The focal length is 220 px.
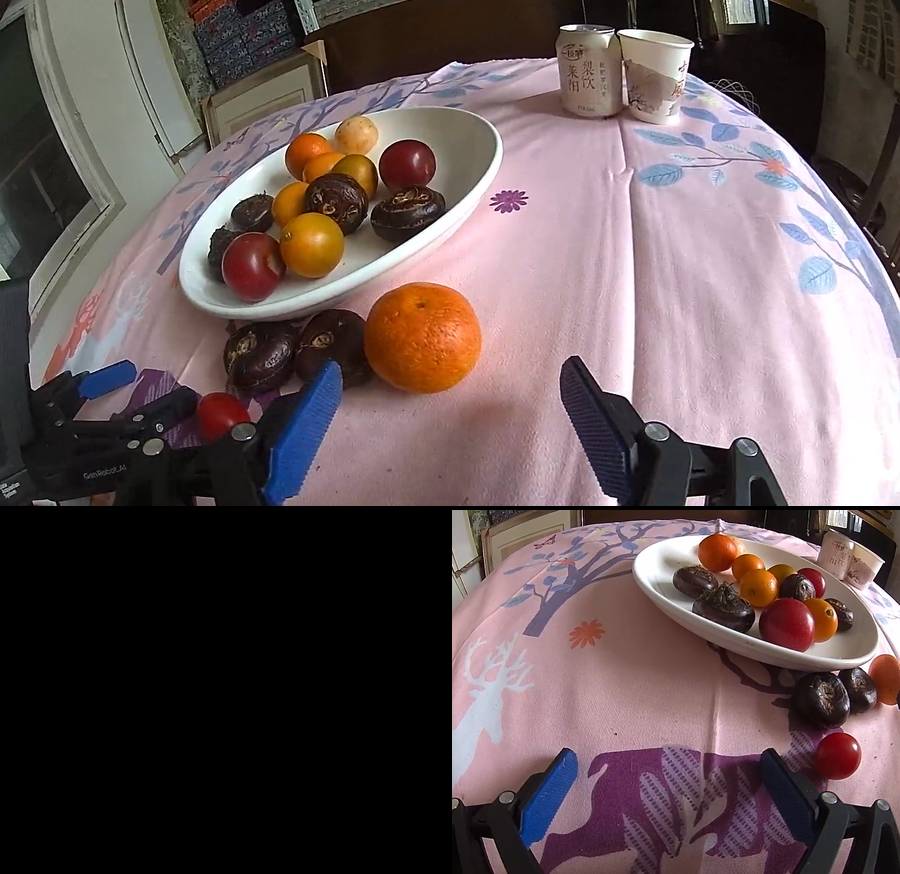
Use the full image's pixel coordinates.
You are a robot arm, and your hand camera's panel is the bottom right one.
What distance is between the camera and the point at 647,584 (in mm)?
142

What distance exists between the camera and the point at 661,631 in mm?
170

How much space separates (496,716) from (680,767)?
0.132 meters

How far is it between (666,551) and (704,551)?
0.047 meters

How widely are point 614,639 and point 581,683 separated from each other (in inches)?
1.82

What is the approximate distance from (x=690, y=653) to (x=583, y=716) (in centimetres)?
8.5

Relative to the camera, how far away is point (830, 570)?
28.8 centimetres

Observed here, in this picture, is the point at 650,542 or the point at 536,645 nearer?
the point at 536,645

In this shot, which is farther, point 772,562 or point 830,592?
point 772,562

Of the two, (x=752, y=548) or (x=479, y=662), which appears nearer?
(x=479, y=662)

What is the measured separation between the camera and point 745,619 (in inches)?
5.48

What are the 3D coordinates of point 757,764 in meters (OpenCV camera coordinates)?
(0.046, 0.041, 0.114)

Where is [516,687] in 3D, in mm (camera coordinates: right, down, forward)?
(-120, -3, 136)

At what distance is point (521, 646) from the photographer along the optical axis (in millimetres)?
160

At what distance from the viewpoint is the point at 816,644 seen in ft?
0.530

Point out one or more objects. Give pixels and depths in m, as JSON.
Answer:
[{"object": "small red tomato", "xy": [838, 755], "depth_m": 0.094}, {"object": "white oval plate", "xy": [656, 579], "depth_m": 0.196}]

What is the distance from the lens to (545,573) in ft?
0.805

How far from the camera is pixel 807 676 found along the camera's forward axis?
13.0 centimetres
